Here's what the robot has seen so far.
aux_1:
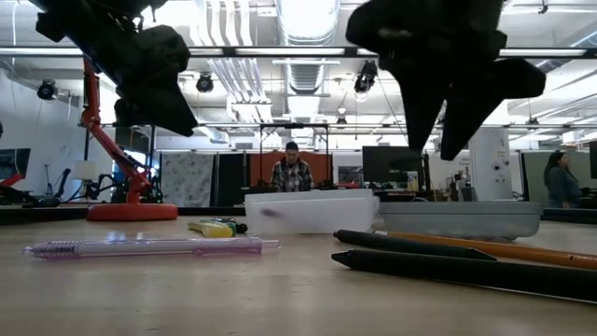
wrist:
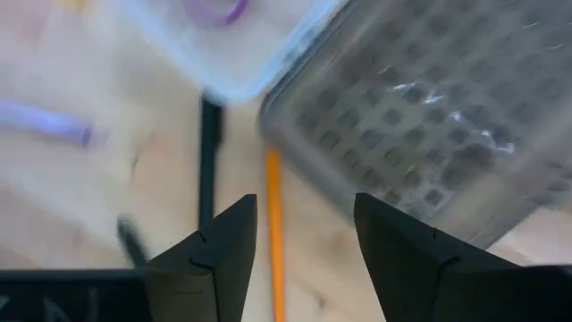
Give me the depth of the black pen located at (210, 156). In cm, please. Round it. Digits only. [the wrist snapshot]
18
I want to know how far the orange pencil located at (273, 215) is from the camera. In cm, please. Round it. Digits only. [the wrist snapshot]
18
